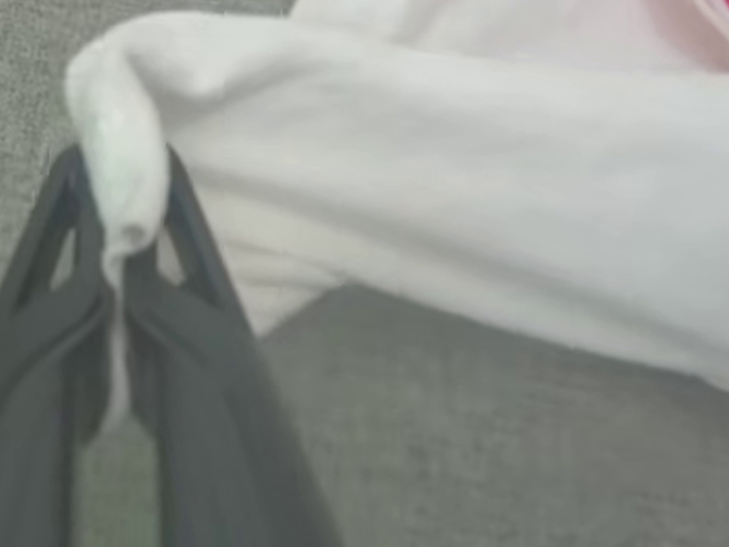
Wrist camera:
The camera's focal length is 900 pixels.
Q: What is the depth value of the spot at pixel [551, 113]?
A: 13.1 centimeters.
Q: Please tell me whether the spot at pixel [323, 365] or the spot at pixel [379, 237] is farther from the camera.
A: The spot at pixel [323, 365].
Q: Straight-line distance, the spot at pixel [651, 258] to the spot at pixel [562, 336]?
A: 1.7 centimeters.
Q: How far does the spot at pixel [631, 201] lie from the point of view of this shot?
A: 13.9 centimeters.
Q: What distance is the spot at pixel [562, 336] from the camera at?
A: 14.7 centimeters.
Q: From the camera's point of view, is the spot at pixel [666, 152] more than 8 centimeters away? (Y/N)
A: Y.
